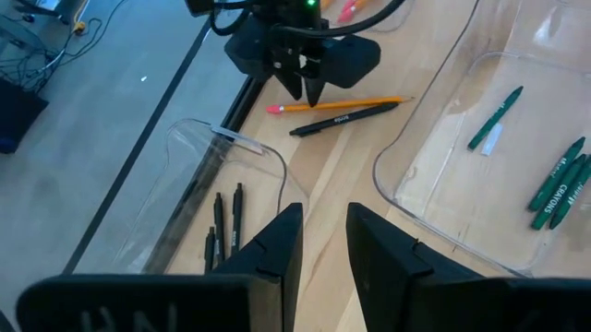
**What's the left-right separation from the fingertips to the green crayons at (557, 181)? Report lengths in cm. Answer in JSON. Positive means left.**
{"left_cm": -24.3}

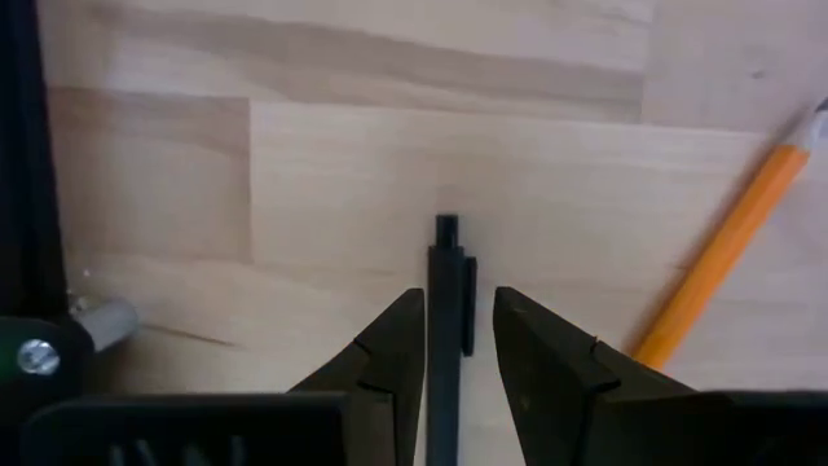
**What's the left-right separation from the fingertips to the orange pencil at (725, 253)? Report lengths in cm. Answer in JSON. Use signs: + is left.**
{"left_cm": -7.5}

